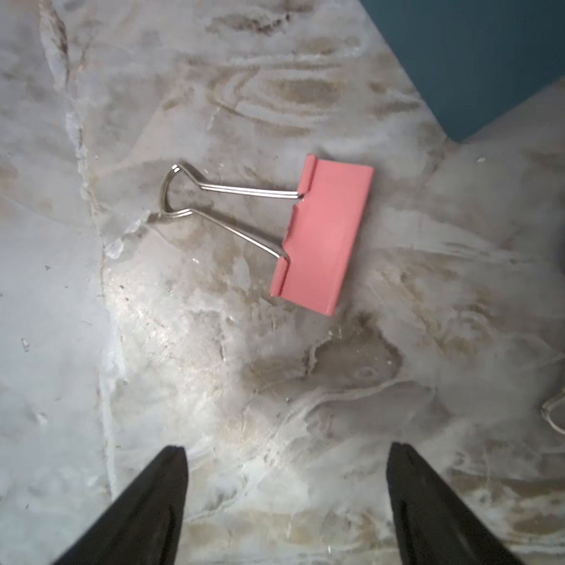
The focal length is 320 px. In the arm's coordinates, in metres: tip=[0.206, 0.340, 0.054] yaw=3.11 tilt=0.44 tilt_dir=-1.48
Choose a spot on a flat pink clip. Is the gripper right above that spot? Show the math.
Flat pink clip: pixel (321, 235)
Where the gripper would land: (295, 406)
Offset right in the picture ≈ 0.009 m
Offset up in the picture ≈ 0.065 m
Picture right, in the arm's axes = (cos(yaw), sin(yaw)) = (cos(3.11), sin(3.11)) = (-1.000, 0.032)
Picture up, in the arm's axes = (-sin(yaw), cos(yaw)) = (-0.032, -1.000)
Move = offset right · picture right + offset up · picture up = 0.009 · (-1.000, 0.032) + 0.065 · (-0.032, -1.000) = (-0.011, -0.065) m
New position = tip + move = (0.206, 0.340) + (-0.011, -0.065) = (0.195, 0.275) m
Distance to move = √((-0.011)² + (-0.065)²) = 0.066 m
Lined up (within 0.02 m)? 0.066 ≥ 0.02, so no
